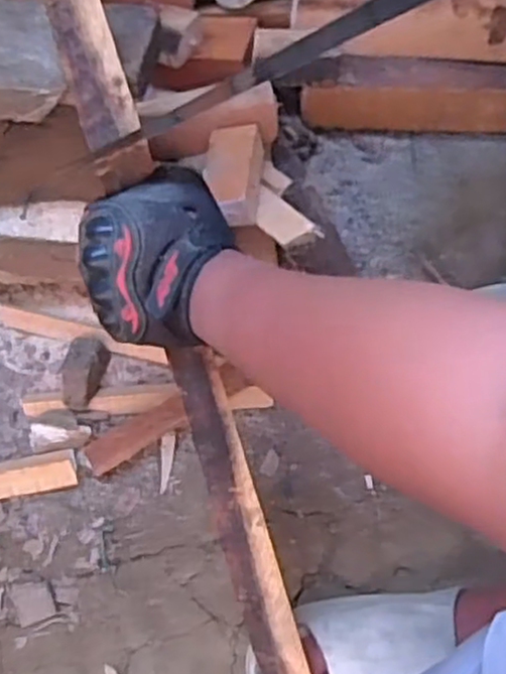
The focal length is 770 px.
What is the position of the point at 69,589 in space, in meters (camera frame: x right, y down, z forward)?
(-0.158, 0.218, 0.635)

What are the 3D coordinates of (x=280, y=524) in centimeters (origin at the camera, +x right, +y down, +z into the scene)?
(2.4, 16.4, 66.0)

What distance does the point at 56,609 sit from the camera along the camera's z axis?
0.63 metres

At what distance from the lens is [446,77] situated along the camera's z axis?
0.73m

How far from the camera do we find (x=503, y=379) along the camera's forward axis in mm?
280

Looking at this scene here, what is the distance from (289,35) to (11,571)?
20.83 inches

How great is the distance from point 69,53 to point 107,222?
11.7 cm

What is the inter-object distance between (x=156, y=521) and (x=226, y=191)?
0.29 meters

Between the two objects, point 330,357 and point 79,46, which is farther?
point 79,46

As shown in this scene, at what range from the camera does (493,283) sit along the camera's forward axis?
728mm

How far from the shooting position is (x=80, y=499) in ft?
2.17

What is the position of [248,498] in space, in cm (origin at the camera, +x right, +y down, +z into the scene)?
(-0.3, 11.6, 54.3)

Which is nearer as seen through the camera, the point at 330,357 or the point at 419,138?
the point at 330,357

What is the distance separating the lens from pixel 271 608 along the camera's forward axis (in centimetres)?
54.7

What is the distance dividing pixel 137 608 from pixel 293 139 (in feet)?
1.51

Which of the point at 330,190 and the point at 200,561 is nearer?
the point at 200,561

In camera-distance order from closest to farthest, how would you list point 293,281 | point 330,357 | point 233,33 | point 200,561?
point 330,357 < point 293,281 < point 200,561 < point 233,33

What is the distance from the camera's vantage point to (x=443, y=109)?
2.466 ft

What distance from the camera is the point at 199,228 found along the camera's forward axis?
485mm

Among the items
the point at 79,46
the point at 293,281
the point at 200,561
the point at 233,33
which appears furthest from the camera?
the point at 233,33

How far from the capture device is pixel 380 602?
59.3 centimetres

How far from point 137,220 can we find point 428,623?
357 millimetres

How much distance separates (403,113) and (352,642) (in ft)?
1.60
